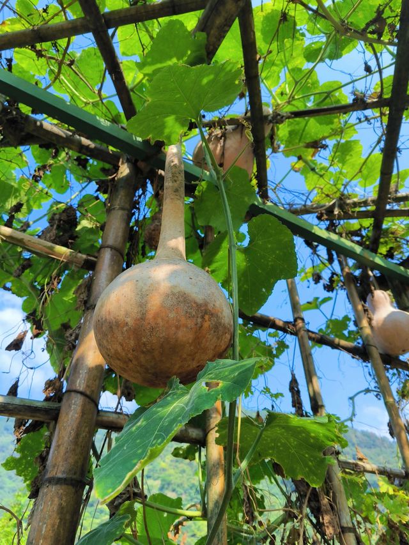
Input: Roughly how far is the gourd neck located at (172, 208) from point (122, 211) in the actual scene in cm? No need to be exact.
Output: 51 centimetres.
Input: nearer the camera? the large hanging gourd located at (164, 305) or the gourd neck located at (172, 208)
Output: The large hanging gourd.
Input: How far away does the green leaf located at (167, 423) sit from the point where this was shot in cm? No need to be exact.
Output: 71 centimetres.
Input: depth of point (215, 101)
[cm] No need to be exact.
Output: 116 centimetres.
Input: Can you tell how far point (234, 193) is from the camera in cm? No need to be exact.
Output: 160 centimetres.
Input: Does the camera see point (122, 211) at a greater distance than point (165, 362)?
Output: Yes.
